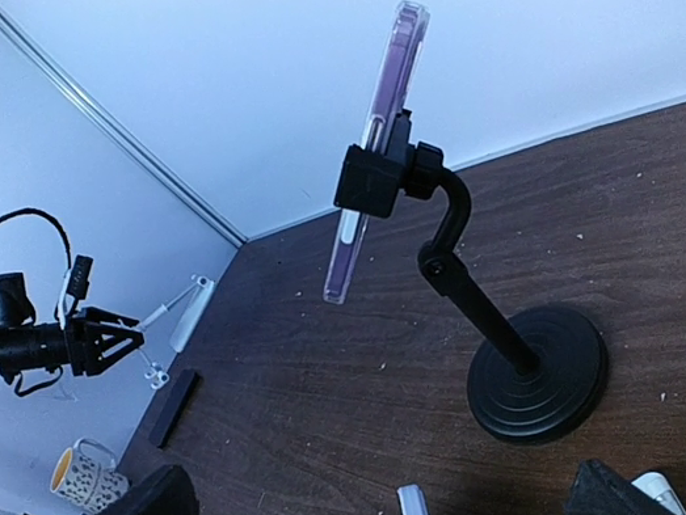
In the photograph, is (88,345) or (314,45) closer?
(88,345)

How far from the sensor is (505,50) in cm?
44.0

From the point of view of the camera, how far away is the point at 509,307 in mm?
367

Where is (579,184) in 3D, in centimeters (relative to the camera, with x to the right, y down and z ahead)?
(23.3, -7.3, 39.4)

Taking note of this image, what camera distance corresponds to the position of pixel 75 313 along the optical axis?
51.0 cm

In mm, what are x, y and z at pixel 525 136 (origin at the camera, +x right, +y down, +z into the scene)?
(231, -155, 521)

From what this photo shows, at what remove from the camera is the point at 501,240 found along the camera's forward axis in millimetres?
427

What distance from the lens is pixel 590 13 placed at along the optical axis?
0.36m

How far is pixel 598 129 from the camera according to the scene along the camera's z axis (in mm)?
422

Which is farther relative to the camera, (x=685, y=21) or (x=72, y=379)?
(x=72, y=379)

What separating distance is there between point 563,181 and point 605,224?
87mm

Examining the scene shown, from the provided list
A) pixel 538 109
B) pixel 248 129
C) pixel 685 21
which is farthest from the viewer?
pixel 248 129

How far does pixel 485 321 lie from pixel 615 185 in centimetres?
22.4

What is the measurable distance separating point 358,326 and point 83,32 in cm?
76.6

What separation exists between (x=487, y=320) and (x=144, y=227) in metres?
0.85

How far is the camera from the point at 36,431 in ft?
2.26

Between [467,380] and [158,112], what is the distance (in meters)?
0.77

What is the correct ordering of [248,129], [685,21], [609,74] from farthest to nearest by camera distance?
[248,129], [609,74], [685,21]

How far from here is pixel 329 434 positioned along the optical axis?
1.373 ft

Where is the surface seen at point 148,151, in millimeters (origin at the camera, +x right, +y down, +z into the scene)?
(-440, -237, 924)

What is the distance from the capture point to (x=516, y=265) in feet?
1.28

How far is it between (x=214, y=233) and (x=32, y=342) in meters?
0.59

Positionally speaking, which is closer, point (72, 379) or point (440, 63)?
point (440, 63)
